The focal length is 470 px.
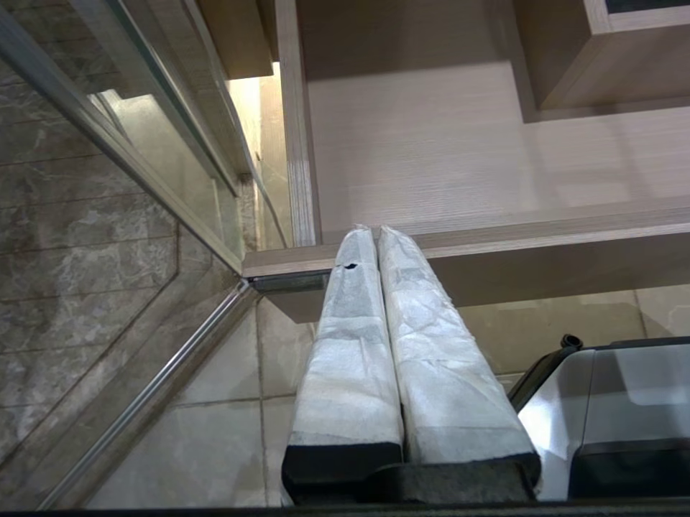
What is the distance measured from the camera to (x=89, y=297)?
0.564 meters

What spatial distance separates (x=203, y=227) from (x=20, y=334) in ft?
1.021

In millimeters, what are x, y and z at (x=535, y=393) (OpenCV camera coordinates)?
(153, 111, 384)

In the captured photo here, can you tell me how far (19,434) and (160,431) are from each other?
155 mm

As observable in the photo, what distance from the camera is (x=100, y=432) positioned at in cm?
51.4

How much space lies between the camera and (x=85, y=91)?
0.252m

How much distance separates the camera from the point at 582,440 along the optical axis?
37.1 centimetres

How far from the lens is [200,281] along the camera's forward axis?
1.895 feet

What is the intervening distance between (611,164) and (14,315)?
687mm

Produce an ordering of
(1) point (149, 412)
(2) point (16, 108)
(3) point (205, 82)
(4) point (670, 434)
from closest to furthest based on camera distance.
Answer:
(4) point (670, 434) → (3) point (205, 82) → (1) point (149, 412) → (2) point (16, 108)

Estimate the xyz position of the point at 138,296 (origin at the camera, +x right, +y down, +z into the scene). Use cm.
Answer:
(-26.2, 4.8, 56.9)

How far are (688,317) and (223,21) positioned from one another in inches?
25.53

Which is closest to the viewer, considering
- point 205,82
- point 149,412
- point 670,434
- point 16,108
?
point 670,434

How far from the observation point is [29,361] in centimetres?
53.6

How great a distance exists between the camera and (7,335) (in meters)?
0.544

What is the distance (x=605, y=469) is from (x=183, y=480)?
0.432 meters

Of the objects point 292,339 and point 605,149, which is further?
point 292,339

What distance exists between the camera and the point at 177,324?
558 mm

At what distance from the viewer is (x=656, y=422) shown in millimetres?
377

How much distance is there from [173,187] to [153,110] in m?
0.062

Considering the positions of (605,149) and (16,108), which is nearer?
(605,149)

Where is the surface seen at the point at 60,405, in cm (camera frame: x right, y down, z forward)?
(-33.4, 17.1, 52.3)

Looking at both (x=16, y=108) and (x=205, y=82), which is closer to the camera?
(x=205, y=82)
